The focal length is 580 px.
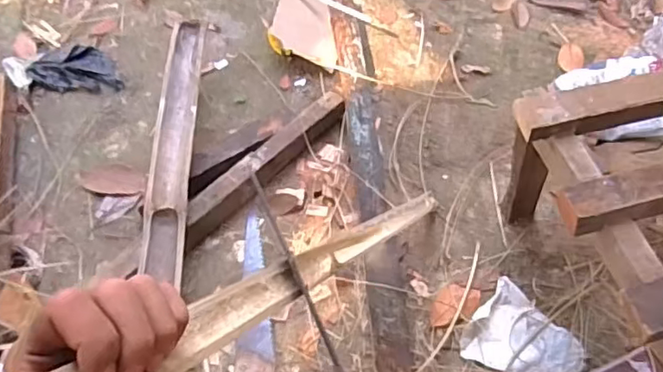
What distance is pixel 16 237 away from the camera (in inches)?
45.04

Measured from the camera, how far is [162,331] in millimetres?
304

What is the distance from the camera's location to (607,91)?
81.8 centimetres

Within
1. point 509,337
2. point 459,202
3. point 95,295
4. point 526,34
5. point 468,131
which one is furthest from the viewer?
point 526,34

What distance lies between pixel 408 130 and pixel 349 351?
1.615 feet

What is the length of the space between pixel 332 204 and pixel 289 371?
12.97 inches

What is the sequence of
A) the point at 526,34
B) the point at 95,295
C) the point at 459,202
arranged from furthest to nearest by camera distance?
the point at 526,34 → the point at 459,202 → the point at 95,295

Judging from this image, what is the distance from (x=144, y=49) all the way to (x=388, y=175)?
72.9 centimetres

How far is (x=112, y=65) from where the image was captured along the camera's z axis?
56.82 inches

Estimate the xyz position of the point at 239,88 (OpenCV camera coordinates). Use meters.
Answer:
(-0.202, -0.224, 1.358)

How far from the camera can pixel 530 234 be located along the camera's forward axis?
3.410 ft

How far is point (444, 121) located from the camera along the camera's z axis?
4.007 ft

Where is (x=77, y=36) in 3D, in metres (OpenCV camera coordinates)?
(-0.607, -0.368, 1.515)

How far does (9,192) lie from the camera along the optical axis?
1.192m

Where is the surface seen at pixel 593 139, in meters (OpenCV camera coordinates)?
(0.540, -0.096, 1.116)

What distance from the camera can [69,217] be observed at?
1.190 meters

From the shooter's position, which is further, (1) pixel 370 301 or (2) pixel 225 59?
(2) pixel 225 59

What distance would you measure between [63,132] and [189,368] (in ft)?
3.789

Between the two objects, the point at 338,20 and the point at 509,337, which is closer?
the point at 509,337

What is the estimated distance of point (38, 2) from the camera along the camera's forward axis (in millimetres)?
1634

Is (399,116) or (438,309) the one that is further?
(399,116)

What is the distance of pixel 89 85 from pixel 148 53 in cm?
15.4

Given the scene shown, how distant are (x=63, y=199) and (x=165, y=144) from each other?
0.247m
